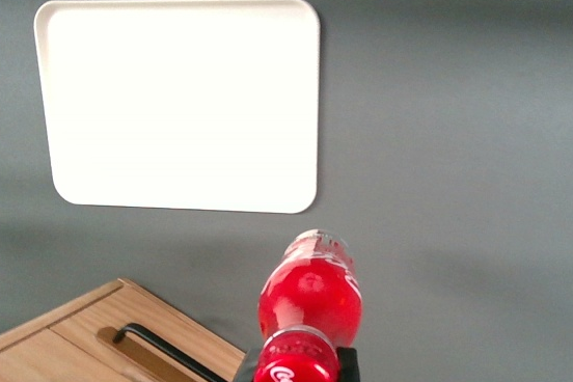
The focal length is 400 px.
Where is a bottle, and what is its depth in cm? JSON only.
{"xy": [310, 303], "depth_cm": 16.2}
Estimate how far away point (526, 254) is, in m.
0.520
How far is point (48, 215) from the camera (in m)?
0.567
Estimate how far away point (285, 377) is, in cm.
11.8
